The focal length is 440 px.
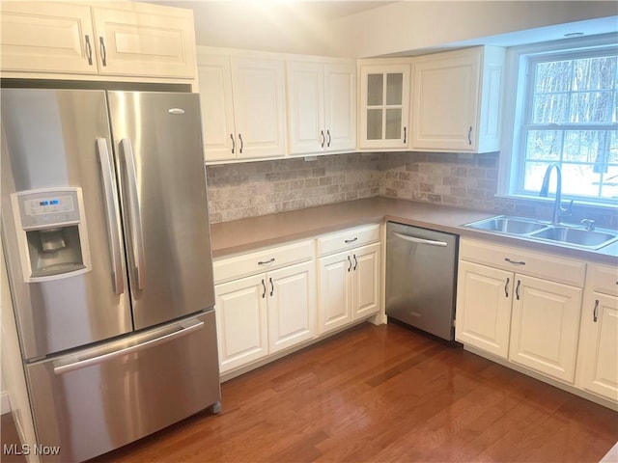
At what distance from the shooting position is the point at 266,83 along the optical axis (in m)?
2.84

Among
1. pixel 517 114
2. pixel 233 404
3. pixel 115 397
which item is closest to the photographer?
pixel 115 397

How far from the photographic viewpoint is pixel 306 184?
353cm

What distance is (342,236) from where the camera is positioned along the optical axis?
3.04m

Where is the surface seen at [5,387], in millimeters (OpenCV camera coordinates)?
(-1737, 892, 2535)

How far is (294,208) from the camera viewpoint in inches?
137

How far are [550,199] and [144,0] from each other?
2888mm

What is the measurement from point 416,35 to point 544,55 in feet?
2.83

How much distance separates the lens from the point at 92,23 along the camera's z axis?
1.89 meters

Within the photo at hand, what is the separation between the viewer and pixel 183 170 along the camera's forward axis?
2.10 meters

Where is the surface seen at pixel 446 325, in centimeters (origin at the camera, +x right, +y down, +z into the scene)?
(95, 65, 305)

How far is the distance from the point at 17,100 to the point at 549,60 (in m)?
3.03

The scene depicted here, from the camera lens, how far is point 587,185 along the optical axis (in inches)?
114

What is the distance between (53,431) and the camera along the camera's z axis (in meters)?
1.93

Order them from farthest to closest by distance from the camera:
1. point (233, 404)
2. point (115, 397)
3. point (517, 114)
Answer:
point (517, 114) > point (233, 404) > point (115, 397)

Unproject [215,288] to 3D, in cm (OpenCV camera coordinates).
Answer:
(-52, 32, 249)

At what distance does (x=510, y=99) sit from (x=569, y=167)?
609mm

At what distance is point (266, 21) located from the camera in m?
3.15

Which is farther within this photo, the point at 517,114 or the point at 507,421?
the point at 517,114

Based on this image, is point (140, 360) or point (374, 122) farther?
point (374, 122)

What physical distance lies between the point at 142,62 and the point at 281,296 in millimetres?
1536

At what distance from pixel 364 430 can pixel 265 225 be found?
4.61ft

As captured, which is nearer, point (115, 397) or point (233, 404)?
point (115, 397)
